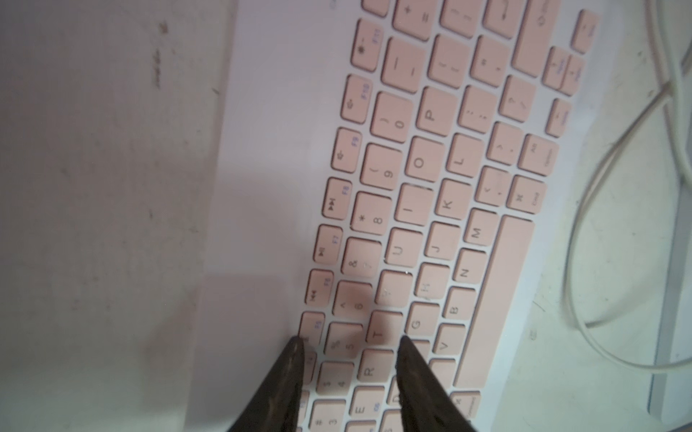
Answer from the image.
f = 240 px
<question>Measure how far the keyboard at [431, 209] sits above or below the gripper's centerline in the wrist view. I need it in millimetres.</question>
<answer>47mm up.</answer>
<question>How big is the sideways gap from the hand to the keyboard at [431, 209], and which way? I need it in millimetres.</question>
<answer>32mm to the right.</answer>
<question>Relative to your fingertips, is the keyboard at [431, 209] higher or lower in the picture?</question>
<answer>Higher.</answer>
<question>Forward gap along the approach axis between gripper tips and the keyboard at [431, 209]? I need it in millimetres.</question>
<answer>Roughly 21mm.</answer>
